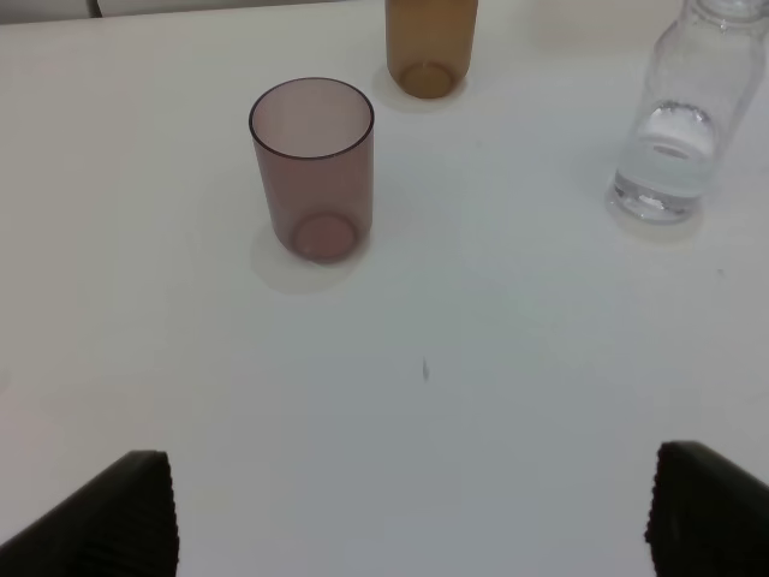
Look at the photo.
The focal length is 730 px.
Teleop here, how wide is the mauve cup so I can set the jaws?
Options: 1.6 cm | 6.1 cm | 3.9 cm | 2.5 cm
6.1 cm
Measure longest side of the mauve cup.
Options: 21.4 cm | 10.4 cm | 2.5 cm | 5.1 cm
10.4 cm
